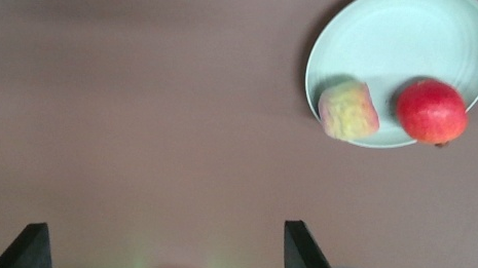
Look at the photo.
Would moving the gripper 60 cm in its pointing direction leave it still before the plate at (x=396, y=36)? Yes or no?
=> No.
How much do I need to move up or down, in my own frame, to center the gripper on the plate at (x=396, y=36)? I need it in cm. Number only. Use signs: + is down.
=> -8.0
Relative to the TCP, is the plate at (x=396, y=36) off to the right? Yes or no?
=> Yes.
